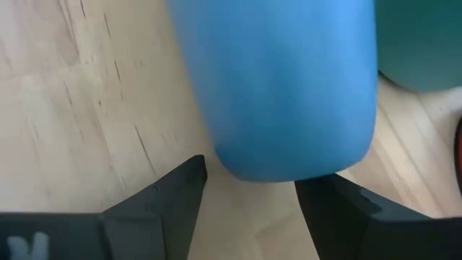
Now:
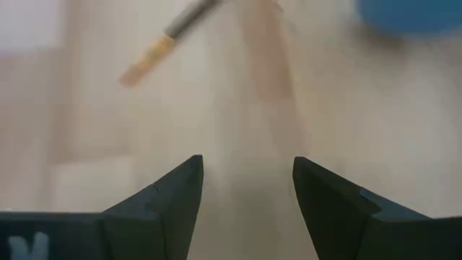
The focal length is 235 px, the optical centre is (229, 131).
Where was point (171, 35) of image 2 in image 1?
out of view
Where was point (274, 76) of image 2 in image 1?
[55, 41]
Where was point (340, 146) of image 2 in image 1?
[142, 114]
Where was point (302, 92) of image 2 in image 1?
[94, 59]
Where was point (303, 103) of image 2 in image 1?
[95, 71]
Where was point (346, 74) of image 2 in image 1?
[147, 35]
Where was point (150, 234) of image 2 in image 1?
on the gripper
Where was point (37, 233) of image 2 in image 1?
on the gripper
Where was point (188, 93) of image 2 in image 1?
out of view
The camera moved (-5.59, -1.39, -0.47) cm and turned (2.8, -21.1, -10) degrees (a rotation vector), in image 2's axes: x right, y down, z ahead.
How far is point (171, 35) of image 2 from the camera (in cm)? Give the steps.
Match in image 1: out of view, so can't triangulate
Depth by eye ≈ 14.9 cm
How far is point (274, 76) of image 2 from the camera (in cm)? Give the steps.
Match in image 1: (55, 41)
Lens distortion: small
Corrected for the turn = (55, 41) rotated by (-2.8, 21.1, 10) degrees = (179, 50)
Parallax in x = 179 − 274 = -95 px
Pixels from centre = 179 − 229 = -50 px
Depth = (focal length × move right − pixels from centre × move ahead) ÷ parallax = (235 × (-5.59) − (-50) × (-0.47)) ÷ (-95) = (-1313.65 − 23.5) ÷ (-95) = -1337.15 ÷ (-95) = 14.1 cm
